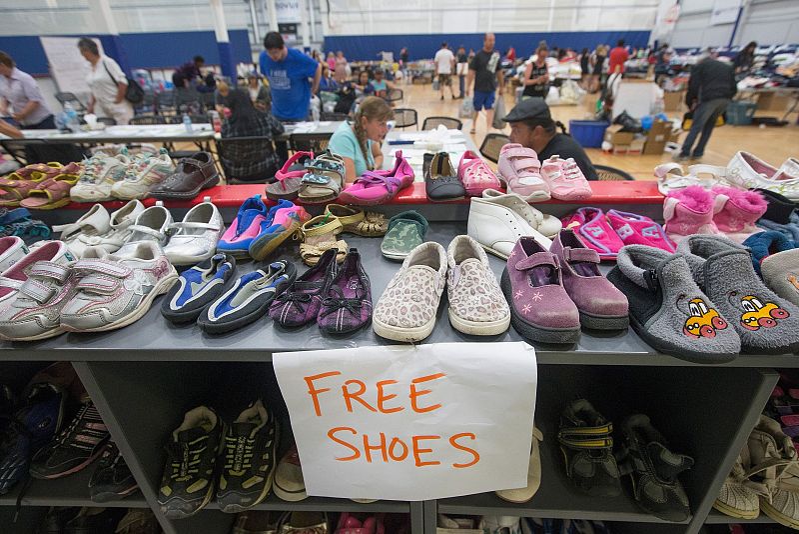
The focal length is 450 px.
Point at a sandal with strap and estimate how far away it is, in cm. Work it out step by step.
Position in the image: (588, 450)
Edges: (573, 401), (603, 496)
Size in pixels = sqrt((603 - 573)**2 + (496 - 401)**2) = 100 px
Real size ~ 13.7 cm
Depth = focal length * real size / size in pixels = 450 * 13.7 / 100 = 61.6 cm
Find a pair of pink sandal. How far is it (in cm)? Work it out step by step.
Position in the image: (616, 231)
Edges: (563, 223), (673, 243)
Size in pixels = sqrt((673 - 563)**2 + (243 - 223)**2) = 112 px
Real size ~ 16.4 cm
Depth = focal length * real size / size in pixels = 450 * 16.4 / 112 = 65.9 cm
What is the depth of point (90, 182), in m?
0.798
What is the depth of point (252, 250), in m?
0.648
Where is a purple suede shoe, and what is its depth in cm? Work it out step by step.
Position in the image: (538, 295)
Edges: (516, 241), (558, 342)
Size in pixels = sqrt((558 - 516)**2 + (342 - 241)**2) = 109 px
Real size ~ 12.4 cm
Depth = focal length * real size / size in pixels = 450 * 12.4 / 109 = 51.2 cm
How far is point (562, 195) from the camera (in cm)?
72.4
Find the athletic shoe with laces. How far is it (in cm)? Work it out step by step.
Position in the image: (248, 459)
Edges: (235, 512), (261, 401)
Size in pixels = sqrt((261 - 235)**2 + (512 - 401)**2) = 114 px
Real size ~ 16.1 cm
Depth = focal length * real size / size in pixels = 450 * 16.1 / 114 = 63.6 cm
